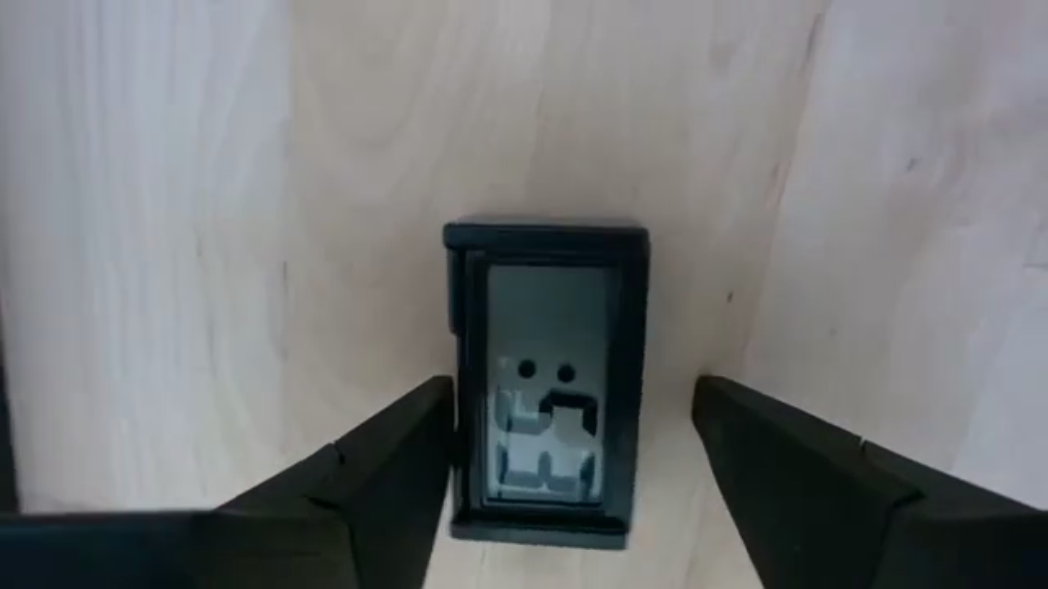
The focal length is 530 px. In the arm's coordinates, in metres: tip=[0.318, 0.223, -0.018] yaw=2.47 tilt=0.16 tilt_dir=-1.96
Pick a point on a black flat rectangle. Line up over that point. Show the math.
Black flat rectangle: at (546, 401)
Going straight down, the gripper lands at: (577, 392)
Offset right in the picture ≈ -0.006 m
Offset up in the picture ≈ 0.006 m
Picture right, in the arm's axes = (cos(yaw), sin(yaw)) = (cos(2.47), sin(2.47)) = (-0.783, 0.622)
Picture up, in the arm's axes = (-sin(yaw), cos(yaw)) = (-0.622, -0.783)
Move = offset right * picture right + offset up * picture up = -0.006 * (-0.783, 0.622) + 0.006 * (-0.622, -0.783) = (0.001, -0.008) m
New position = tip + move = (0.318, 0.223) + (0.001, -0.008) = (0.319, 0.215) m
Distance to move = sqrt(0.001^2 + (-0.008)^2) = 0.008 m
Lined up before the move (within 0.02 m)? 0.008 < 0.02, so yes
